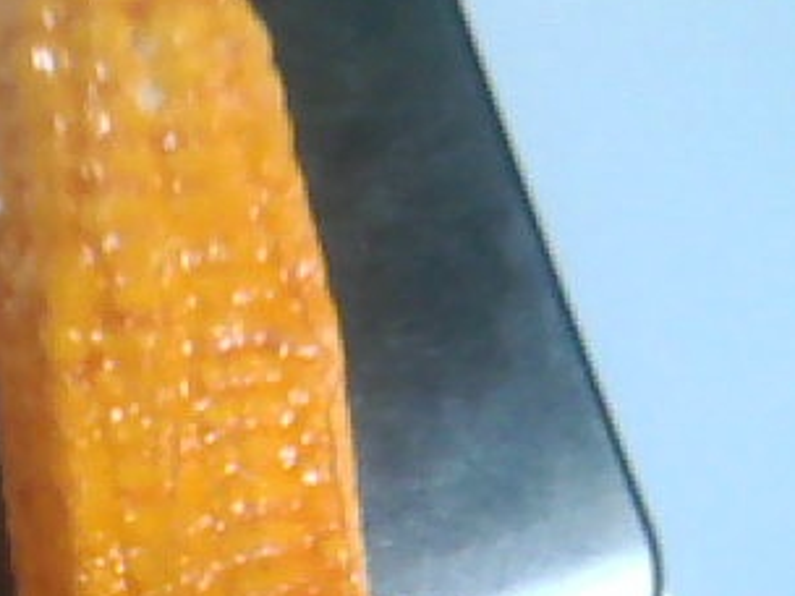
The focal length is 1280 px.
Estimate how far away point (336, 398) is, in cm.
13.4
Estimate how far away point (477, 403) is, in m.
0.18
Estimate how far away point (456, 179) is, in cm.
17.9
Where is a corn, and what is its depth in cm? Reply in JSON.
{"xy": [160, 325], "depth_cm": 12.7}
